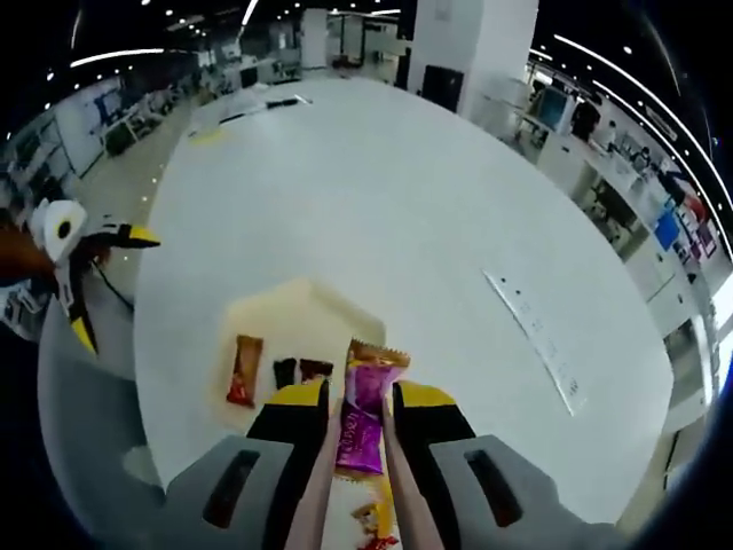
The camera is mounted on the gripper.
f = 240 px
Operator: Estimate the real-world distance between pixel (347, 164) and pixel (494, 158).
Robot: roughly 48.7 centimetres
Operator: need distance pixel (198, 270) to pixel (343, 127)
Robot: roughly 59.7 centimetres
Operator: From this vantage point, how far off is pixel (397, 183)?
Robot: roughly 48.4 centimetres
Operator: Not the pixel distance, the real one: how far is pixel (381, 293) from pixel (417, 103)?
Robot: roughly 105.8 centimetres
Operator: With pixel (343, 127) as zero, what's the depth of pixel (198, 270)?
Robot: roughly -32.4 centimetres
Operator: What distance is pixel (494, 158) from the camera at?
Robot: roughly 63.2 centimetres
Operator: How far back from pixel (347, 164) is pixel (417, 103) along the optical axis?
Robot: roughly 40.4 centimetres
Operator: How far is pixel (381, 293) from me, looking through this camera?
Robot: roughly 33.2 centimetres
